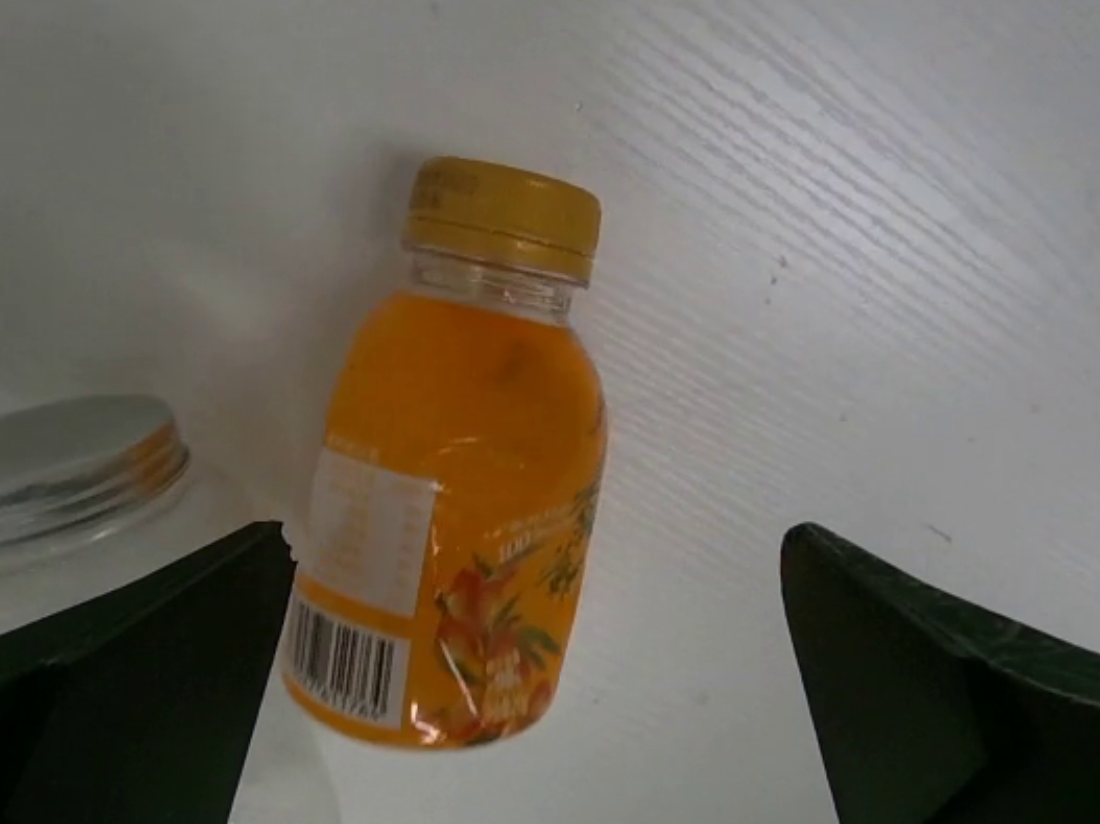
[INFO] the cap @ column 479, row 209 width across: 2 cm
[INFO] width across the bottle @ column 464, row 447: 6 cm
[INFO] the bottle @ column 464, row 447 actual length: 11 cm
[INFO] distance camera to the bottle @ column 464, row 447: 15 cm
[INFO] true length of the cap @ column 479, row 209: 4 cm
